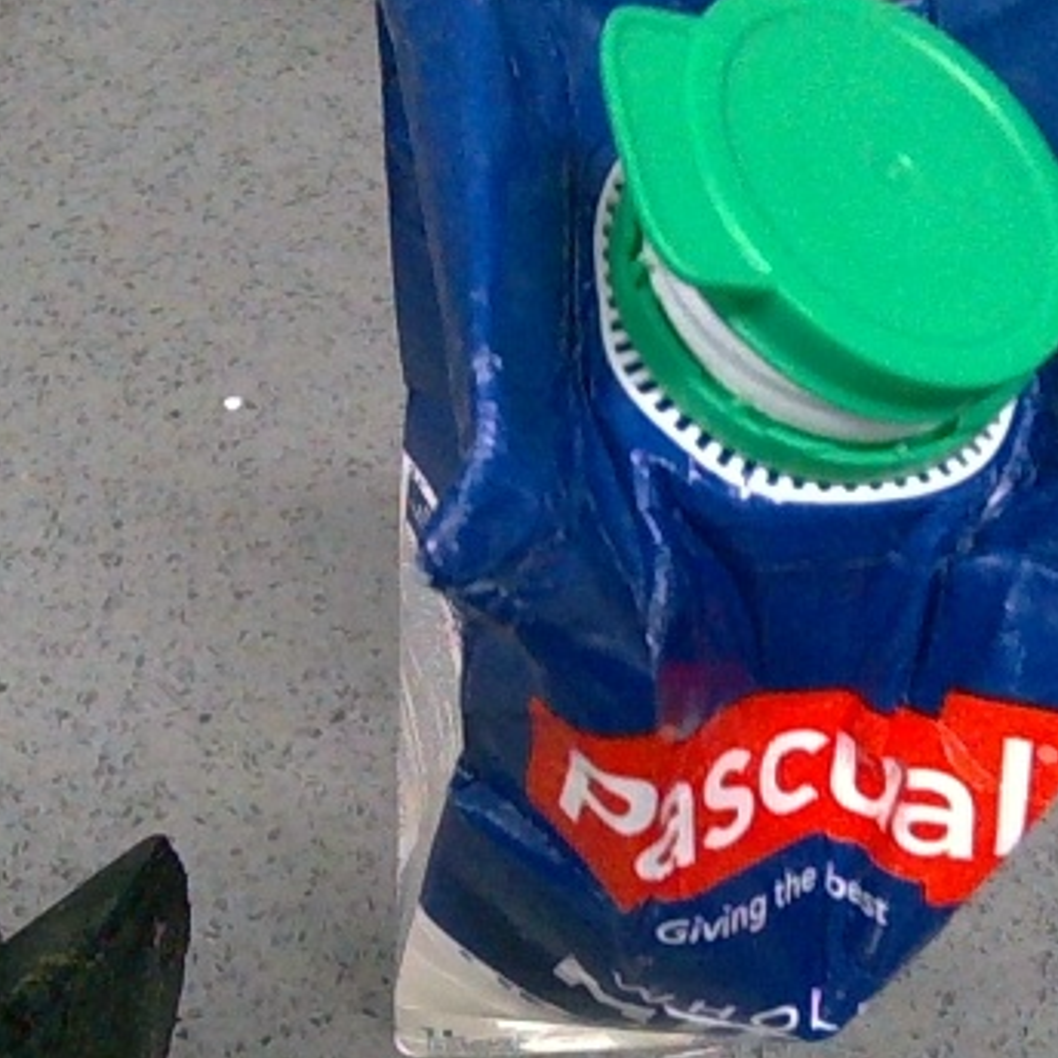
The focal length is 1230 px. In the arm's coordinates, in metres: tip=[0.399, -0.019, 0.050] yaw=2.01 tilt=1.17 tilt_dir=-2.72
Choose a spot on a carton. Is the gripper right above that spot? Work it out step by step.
Carton: at (825, 588)
Where the gripper would land: (701, 888)
Gap right in the image ≈ 0.006 m
Gap up in the image ≈ 0.010 m
Image right, in the arm's axes = (cos(yaw), sin(yaw)) = (cos(2.01), sin(2.01)) = (-0.425, 0.905)
Image up, in the arm's axes = (-sin(yaw), cos(yaw)) = (-0.905, -0.425)
Move = gap right × image right + gap up × image up = 0.006 × (-0.425, 0.905) + 0.010 × (-0.905, -0.425) = (-0.012, 0.001) m
Goal = tip + move = (0.399, -0.019) + (-0.012, 0.001) = (0.387, -0.018) m
Distance to move = √((-0.012)² + 0.001²) = 0.012 m
Lined up (within 0.02 m)? 0.012 < 0.02, so yes
